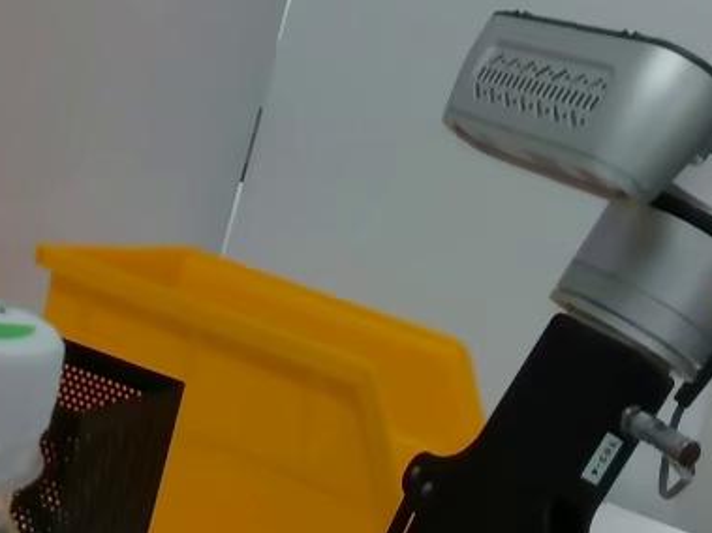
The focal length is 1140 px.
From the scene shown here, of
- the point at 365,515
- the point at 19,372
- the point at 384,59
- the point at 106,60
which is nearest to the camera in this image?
the point at 19,372

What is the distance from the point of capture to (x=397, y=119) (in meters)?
0.914

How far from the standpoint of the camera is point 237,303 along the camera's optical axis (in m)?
0.655

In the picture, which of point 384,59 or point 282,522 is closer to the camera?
point 282,522

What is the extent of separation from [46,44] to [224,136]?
25.0 cm

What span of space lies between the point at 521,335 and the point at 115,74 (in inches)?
14.51

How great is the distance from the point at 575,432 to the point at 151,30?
1.596 feet

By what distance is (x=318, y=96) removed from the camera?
0.933 meters

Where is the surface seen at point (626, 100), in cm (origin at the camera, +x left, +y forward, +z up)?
(-7.8, 33.5, 4.8)

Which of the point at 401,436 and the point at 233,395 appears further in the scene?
the point at 401,436

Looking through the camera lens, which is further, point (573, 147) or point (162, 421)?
point (162, 421)

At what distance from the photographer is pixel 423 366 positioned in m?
0.608

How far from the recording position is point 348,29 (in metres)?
0.921

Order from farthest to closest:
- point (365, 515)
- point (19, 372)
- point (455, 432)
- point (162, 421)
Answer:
point (455, 432) > point (365, 515) > point (162, 421) > point (19, 372)

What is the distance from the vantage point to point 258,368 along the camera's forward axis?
507 mm

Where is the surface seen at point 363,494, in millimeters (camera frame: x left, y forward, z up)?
(-3, 489, -98)

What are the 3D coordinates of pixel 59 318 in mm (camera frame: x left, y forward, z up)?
(144, 552, -25)

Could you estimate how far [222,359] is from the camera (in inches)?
20.26

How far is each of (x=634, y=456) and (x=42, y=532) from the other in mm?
604

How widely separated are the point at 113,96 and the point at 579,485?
47.1cm

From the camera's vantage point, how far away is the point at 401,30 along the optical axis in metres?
0.908

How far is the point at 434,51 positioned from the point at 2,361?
2.583 feet

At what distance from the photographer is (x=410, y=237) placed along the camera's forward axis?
91.7 centimetres
